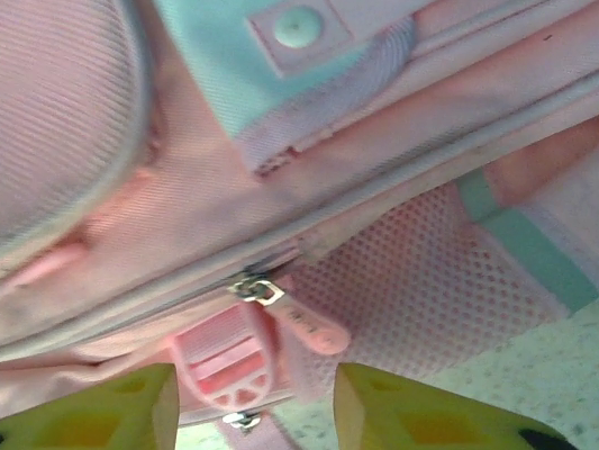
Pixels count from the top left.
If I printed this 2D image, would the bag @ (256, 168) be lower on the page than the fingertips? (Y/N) N
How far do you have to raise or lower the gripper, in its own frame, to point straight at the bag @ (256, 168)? up 3.1 cm
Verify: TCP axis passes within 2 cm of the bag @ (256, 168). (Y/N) N
